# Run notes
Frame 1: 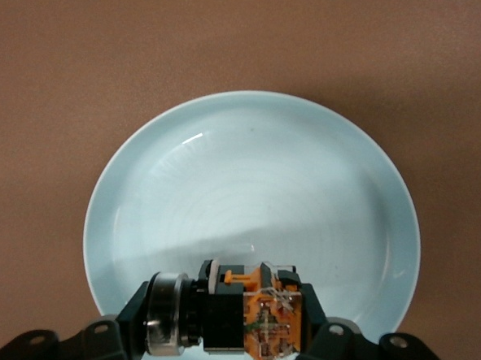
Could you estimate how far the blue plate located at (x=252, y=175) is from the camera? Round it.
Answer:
about 18 centimeters
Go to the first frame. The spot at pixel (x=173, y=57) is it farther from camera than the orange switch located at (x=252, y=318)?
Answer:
yes
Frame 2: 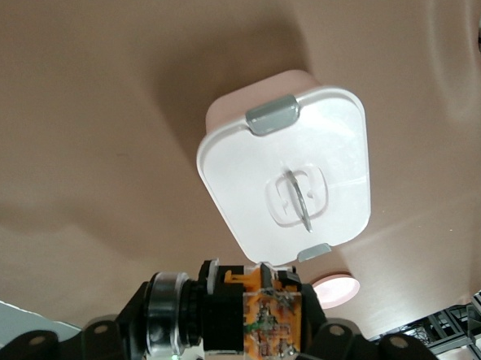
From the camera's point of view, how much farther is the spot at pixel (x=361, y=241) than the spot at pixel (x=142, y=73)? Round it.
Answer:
about 38 centimeters
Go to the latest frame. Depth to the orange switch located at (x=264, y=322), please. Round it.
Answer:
about 12 centimeters
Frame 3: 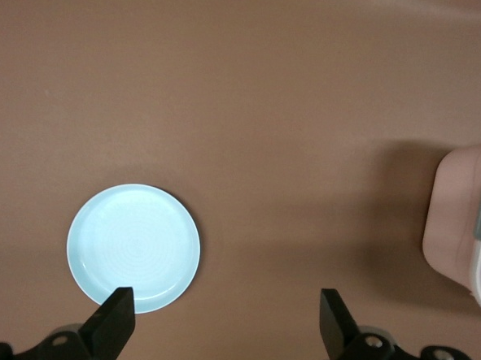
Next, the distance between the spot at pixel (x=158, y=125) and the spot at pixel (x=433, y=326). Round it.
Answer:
about 53 centimeters
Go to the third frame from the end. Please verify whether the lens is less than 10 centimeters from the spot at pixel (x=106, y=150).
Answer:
no
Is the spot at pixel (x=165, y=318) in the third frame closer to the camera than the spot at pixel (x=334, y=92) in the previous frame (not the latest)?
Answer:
no
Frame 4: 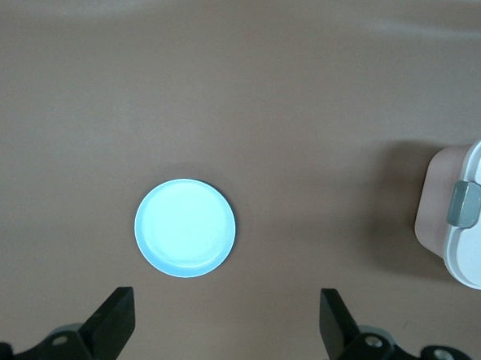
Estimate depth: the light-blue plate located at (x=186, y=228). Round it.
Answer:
about 60 centimeters
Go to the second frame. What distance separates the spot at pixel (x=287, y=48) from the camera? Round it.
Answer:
about 49 centimeters
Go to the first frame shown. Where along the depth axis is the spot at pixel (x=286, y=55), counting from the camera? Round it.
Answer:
about 17 centimeters
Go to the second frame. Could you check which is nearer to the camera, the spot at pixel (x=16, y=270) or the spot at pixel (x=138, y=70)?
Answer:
the spot at pixel (x=138, y=70)
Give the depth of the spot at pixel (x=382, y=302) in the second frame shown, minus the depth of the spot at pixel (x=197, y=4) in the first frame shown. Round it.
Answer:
96 centimeters
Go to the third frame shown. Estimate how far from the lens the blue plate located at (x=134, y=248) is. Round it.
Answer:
about 46 centimeters
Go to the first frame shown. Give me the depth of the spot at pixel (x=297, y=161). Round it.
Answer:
about 18 centimeters
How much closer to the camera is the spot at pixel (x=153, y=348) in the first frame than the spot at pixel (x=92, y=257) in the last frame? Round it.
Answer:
48 centimeters
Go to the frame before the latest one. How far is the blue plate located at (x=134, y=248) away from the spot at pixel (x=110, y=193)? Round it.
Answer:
about 9 centimeters
